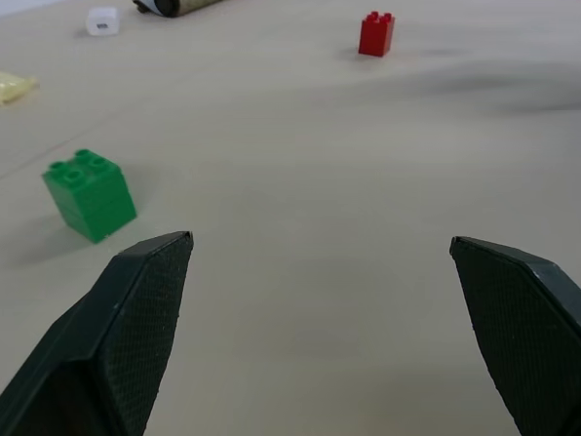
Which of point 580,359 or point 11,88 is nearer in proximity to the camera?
point 580,359

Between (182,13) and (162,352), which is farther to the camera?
(182,13)

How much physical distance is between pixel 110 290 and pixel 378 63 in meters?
0.42

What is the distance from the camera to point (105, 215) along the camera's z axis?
0.727 feet

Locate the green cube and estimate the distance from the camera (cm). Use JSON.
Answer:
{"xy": [89, 194], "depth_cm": 20.9}

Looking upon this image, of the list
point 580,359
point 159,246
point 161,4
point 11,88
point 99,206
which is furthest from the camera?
point 161,4

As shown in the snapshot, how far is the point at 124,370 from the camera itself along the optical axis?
62mm

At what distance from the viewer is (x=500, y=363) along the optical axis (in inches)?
3.01

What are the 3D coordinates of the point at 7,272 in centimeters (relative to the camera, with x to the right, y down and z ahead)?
(-15.5, 3.0, 20.9)

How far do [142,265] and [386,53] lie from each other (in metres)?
0.45

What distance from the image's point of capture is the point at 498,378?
7.7 centimetres

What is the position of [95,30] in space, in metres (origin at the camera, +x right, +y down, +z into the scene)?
(-0.269, -0.258, 0.529)

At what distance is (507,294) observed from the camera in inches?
2.98

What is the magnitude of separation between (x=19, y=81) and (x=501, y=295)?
473 mm

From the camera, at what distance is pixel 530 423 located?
6.7 centimetres

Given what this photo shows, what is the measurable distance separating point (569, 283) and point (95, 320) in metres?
0.08

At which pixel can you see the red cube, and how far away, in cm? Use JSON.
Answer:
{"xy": [375, 32], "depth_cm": 43.0}

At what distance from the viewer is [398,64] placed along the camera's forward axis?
419 mm

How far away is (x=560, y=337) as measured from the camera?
0.06 m
